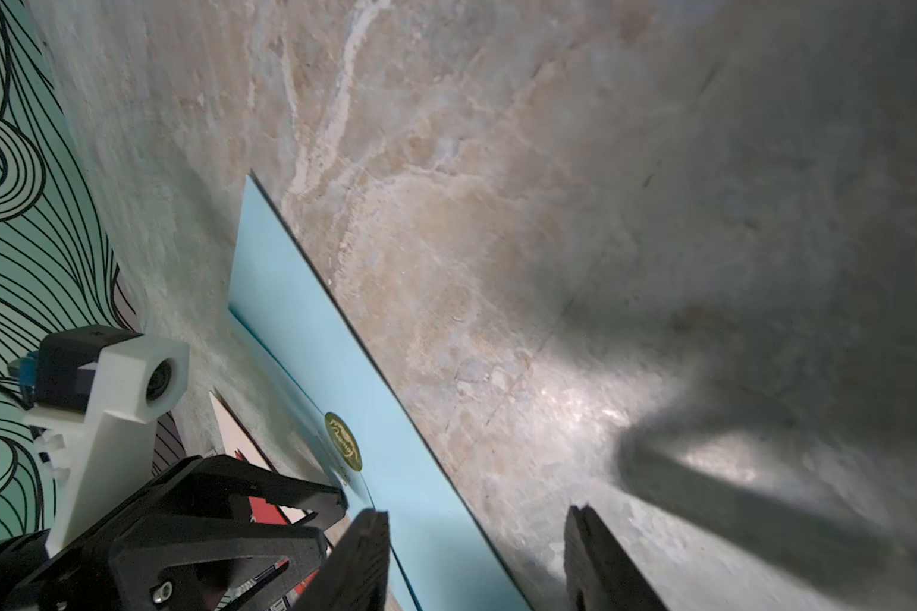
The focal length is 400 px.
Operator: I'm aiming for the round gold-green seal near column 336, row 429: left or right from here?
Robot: left
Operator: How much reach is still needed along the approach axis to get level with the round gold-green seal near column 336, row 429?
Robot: ~0.089 meters
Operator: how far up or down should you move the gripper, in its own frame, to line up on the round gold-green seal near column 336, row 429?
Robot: 0.055 meters down
